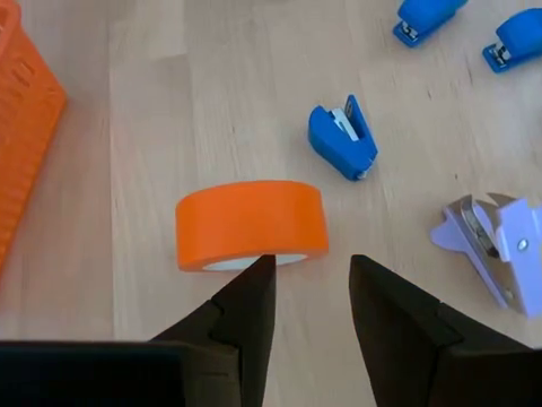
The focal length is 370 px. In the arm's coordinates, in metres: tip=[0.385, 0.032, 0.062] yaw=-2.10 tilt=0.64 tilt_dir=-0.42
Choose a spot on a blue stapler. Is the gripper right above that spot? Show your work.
Blue stapler: at (343, 128)
Spot straight below the gripper: (310, 287)
Error right in the image ≈ 0.017 m
Error up in the image ≈ 0.074 m
Image right, in the arm's axes = (cos(yaw), sin(yaw)) = (cos(-2.10), sin(-2.10)) = (-0.505, -0.863)
Image up, in the arm's axes = (-sin(yaw), cos(yaw)) = (0.863, -0.505)
Move = error right · image right + error up · image up = 0.017 · (-0.505, -0.863) + 0.074 · (0.863, -0.505) = (0.055, -0.052) m
New position = tip + move = (0.385, 0.032) + (0.055, -0.052) = (0.440, -0.020) m
Distance to move = √(0.055² + (-0.052)²) = 0.076 m
Lined up (within 0.02 m)? 0.076 ≥ 0.02, so no
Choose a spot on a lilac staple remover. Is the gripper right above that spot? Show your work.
Lilac staple remover: at (504, 240)
Spot straight below the gripper: (310, 287)
Error right in the image ≈ 0.072 m
Error up in the image ≈ 0.014 m
Image right, in the arm's axes = (cos(yaw), sin(yaw)) = (cos(-2.10), sin(-2.10)) = (-0.505, -0.863)
Image up, in the arm's axes = (-sin(yaw), cos(yaw)) = (0.863, -0.505)
Move = error right · image right + error up · image up = 0.072 · (-0.505, -0.863) + 0.014 · (0.863, -0.505) = (-0.024, -0.069) m
New position = tip + move = (0.385, 0.032) + (-0.024, -0.069) = (0.361, -0.037) m
Distance to move = √((-0.024)² + (-0.069)²) = 0.073 m
Lined up (within 0.02 m)? 0.073 ≥ 0.02, so no
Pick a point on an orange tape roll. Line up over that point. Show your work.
Orange tape roll: at (251, 226)
Spot straight below the gripper: (310, 287)
Error right in the image ≈ -0.020 m
Error up in the image ≈ 0.016 m
Image right, in the arm's axes = (cos(yaw), sin(yaw)) = (cos(-2.10), sin(-2.10)) = (-0.505, -0.863)
Image up, in the arm's axes = (-sin(yaw), cos(yaw)) = (0.863, -0.505)
Move = error right · image right + error up · image up = -0.020 · (-0.505, -0.863) + 0.016 · (0.863, -0.505) = (0.024, 0.009) m
New position = tip + move = (0.385, 0.032) + (0.024, 0.009) = (0.409, 0.041) m
Distance to move = √(0.024² + 0.009²) = 0.026 m
Lined up to begin with (within 0.02 m)? 0.026 ≥ 0.02, so no
